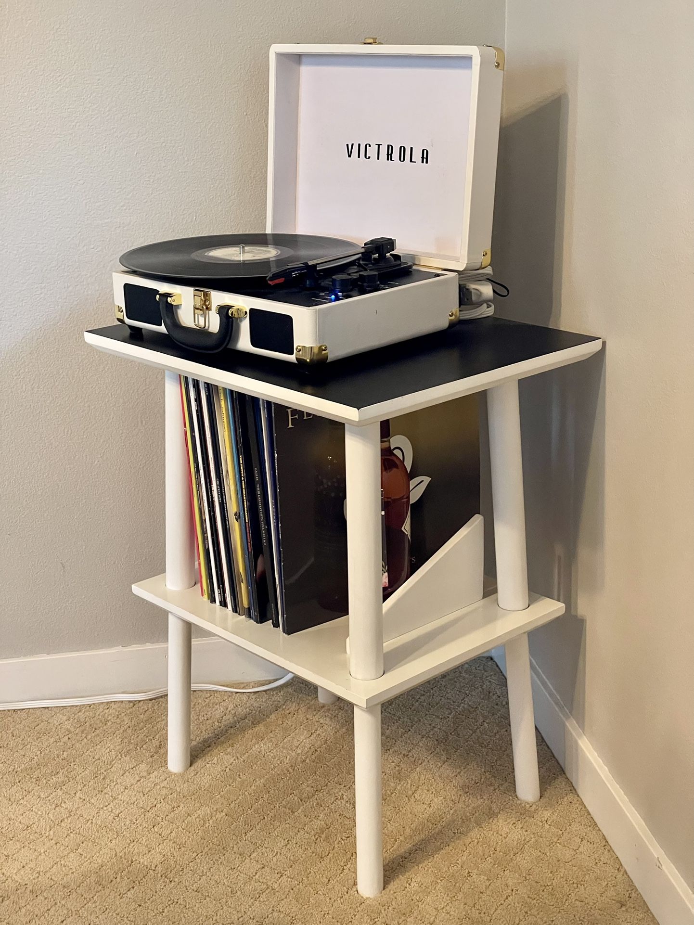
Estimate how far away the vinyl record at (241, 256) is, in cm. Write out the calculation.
Endpoints: (123, 255), (360, 253)
True span ≈ 27.8 cm
Apparent span = √((360 - 123)² + (255 - 253)²) = 237 px
Focal length ≈ 910 px
Depth = focal length × true span / apparent span = 910 × 27.8 / 237 = 106.7 cm
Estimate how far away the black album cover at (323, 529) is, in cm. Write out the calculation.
Endpoints: (290, 408), (290, 635)
True span ≈ 27.7 cm
Apparent span = 635 - 408 = 227 px
Depth = focal length × true span / apparent span = 910 × 27.7 / 227 = 111.0 cm
